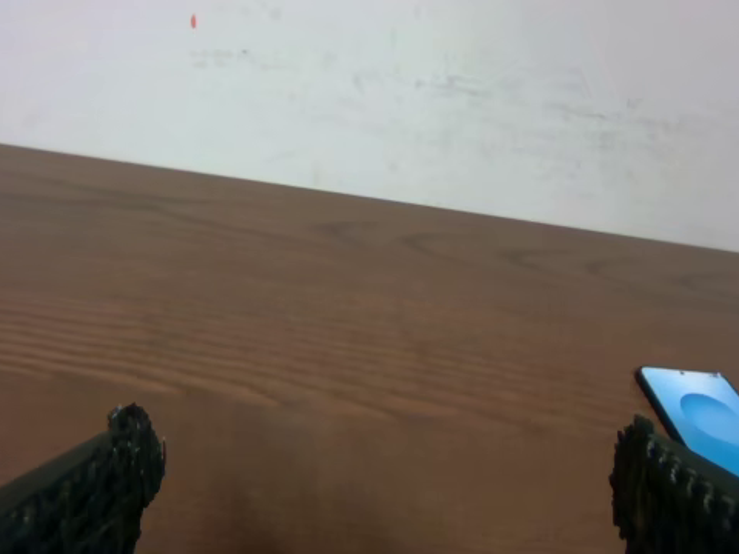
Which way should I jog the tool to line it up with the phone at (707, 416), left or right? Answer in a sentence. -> I'm going with right.
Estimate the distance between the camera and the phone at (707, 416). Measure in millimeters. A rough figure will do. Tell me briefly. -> Roughly 360 millimetres from the viewpoint.
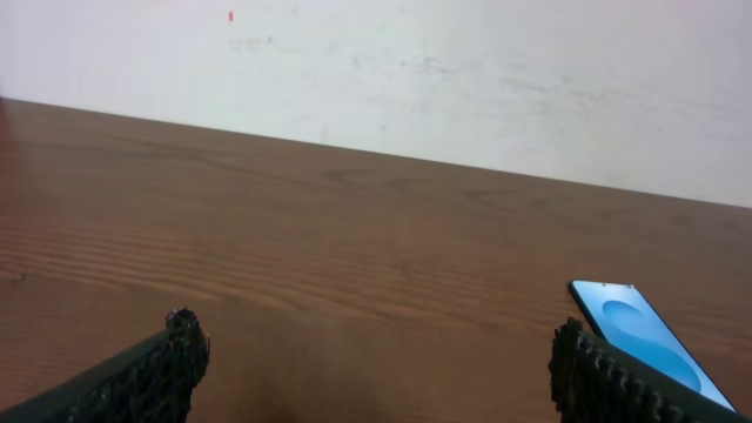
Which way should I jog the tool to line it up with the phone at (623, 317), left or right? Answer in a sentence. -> I'm going with right.
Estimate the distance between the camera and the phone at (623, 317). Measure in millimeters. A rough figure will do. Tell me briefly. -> Roughly 360 millimetres from the viewpoint.
